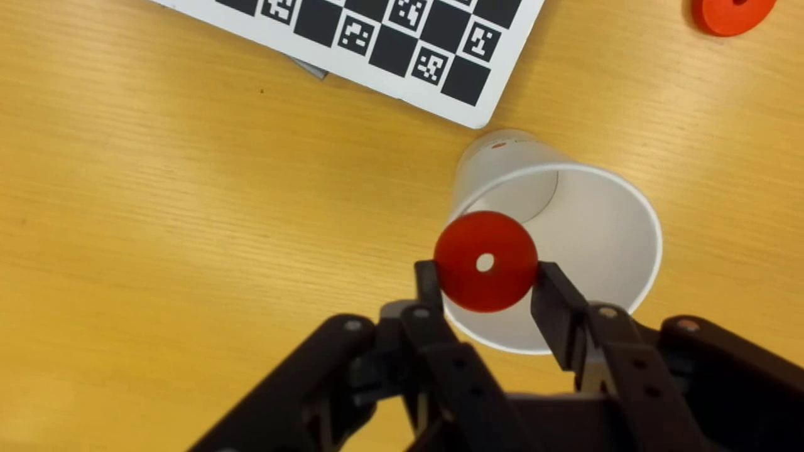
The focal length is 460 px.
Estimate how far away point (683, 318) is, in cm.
12.1
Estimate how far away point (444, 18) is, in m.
0.23
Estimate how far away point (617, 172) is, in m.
0.28
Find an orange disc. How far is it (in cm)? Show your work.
Location: (480, 285)
Endpoints: (476, 211), (497, 311)
Apparent size = √((497 - 476)² + (311 - 211)²) = 102 px
Real size ≈ 3.7 cm
Depth = focal length × real size / apparent size = 460 × 3.7 / 102 = 16.7 cm
